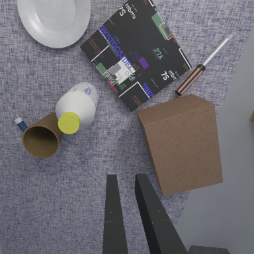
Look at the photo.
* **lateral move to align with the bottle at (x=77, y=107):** Left: 50 millimetres.
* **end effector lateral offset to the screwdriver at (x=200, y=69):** Right: 196 millimetres.
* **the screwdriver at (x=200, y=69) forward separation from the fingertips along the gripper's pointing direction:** 289 millimetres.
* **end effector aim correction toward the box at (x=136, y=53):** Right: 60 millimetres, up: 80 millimetres.
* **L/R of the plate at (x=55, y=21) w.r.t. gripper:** Left.
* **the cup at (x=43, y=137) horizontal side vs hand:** Left.
